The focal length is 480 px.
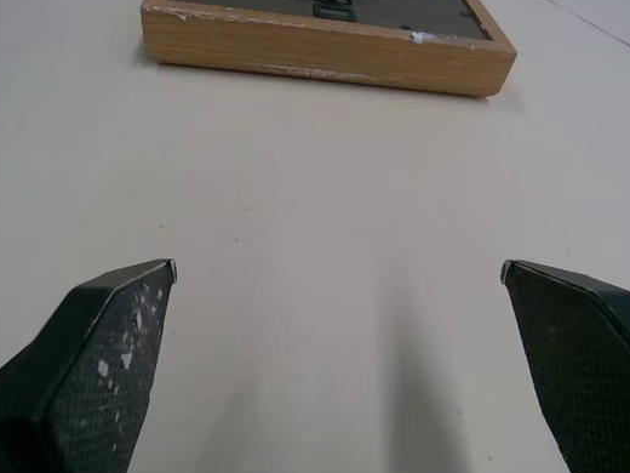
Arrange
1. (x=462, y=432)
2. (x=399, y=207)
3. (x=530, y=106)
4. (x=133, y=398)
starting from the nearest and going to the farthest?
1. (x=133, y=398)
2. (x=462, y=432)
3. (x=399, y=207)
4. (x=530, y=106)

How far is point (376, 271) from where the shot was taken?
15.0 centimetres

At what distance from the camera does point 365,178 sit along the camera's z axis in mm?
182

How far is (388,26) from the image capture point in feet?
0.72

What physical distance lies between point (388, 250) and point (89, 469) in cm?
11.2

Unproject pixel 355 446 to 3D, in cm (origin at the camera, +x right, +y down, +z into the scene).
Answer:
(1.0, 5.1, 11.3)

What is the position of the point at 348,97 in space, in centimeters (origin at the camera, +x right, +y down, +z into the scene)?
(1.5, -6.3, 22.2)

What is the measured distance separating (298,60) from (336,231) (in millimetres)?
93

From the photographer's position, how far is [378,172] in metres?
0.19

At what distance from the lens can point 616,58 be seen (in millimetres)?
290

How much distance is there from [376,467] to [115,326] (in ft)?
0.24

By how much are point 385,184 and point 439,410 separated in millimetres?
88

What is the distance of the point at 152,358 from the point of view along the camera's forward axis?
0.09 m

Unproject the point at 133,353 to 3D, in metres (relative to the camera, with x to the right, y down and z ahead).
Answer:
(-0.030, 0.019, 0.076)

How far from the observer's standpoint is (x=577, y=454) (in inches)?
2.91

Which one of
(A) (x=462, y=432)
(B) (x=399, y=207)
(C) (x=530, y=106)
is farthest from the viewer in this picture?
(C) (x=530, y=106)

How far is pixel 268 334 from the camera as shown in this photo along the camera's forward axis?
0.13 metres

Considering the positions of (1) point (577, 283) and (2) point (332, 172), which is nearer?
(1) point (577, 283)

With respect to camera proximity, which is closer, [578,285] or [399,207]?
[578,285]

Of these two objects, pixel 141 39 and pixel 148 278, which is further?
pixel 141 39

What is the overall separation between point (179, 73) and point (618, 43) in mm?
273

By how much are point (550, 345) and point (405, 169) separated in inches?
4.57

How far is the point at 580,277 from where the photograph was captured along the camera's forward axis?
8.3 cm
